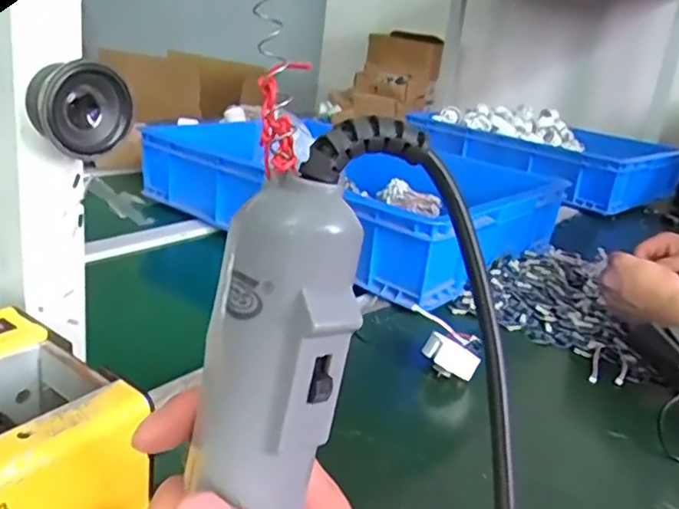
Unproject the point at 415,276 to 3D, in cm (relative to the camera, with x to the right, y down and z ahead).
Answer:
(9.0, 2.6, 72.3)

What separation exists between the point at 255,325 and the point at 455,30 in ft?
7.18

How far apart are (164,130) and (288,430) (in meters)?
0.92

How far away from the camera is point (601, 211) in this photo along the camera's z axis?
129.1cm

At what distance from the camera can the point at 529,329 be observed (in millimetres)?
750

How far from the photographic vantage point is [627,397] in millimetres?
638

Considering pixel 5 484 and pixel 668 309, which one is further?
pixel 668 309

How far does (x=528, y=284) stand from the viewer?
33.52 inches

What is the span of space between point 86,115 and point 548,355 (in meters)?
0.55

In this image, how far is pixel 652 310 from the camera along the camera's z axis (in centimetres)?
68.6

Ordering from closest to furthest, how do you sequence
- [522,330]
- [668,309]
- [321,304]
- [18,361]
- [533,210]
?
[321,304] → [18,361] → [668,309] → [522,330] → [533,210]

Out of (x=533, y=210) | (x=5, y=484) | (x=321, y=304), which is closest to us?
(x=321, y=304)

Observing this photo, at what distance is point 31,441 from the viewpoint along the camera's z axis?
0.821 feet

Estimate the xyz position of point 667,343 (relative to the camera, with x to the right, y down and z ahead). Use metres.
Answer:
(0.326, 0.088, 0.606)

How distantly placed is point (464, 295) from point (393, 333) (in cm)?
14.3

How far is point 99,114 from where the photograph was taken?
1.142 ft

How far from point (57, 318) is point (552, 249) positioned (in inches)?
32.87

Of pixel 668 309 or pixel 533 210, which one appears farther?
pixel 533 210

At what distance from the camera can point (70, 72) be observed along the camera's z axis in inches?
12.71

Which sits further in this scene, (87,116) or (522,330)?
(522,330)

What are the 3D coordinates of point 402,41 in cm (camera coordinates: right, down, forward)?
(23.2, -78.7, 224.2)

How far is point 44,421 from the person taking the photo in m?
0.26

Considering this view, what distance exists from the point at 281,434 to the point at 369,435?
0.40 metres
